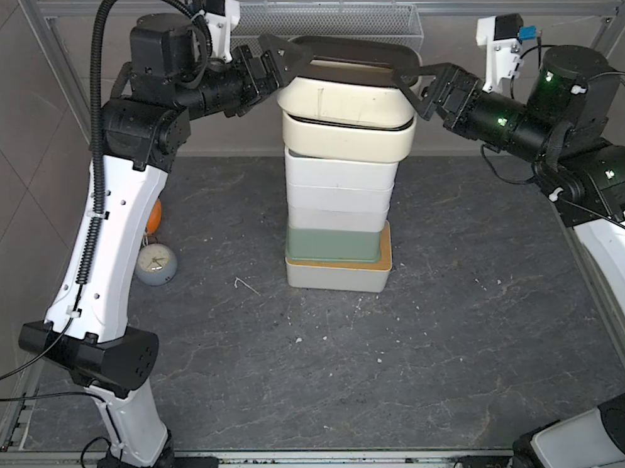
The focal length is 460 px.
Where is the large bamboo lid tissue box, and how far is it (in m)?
(347, 276), 0.932 m
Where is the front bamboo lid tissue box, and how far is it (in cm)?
(304, 199), 78.1 cm
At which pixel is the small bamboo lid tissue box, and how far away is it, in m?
(316, 218), 0.827 m
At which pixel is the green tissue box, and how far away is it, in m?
(302, 244), 0.885 m
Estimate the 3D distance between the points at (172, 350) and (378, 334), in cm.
40.9
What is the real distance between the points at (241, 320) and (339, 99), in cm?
53.5
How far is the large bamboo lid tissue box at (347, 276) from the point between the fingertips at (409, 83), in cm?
45.5
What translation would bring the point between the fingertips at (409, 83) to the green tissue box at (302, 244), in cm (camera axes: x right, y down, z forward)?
-14.1, 24.2, 27.9
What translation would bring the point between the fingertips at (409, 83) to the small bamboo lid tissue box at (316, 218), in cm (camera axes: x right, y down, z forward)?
-11.6, 19.1, 22.1
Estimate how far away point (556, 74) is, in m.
0.438
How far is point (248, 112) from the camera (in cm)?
65.7
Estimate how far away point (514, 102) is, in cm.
51.7
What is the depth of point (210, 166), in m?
1.205
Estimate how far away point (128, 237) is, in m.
0.456
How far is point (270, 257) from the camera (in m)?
1.031
